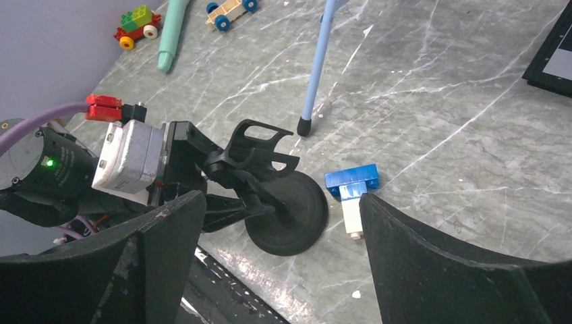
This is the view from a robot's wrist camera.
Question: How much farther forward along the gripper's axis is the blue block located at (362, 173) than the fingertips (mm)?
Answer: about 134 millimetres

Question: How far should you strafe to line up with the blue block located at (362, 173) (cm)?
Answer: right 9.1 centimetres

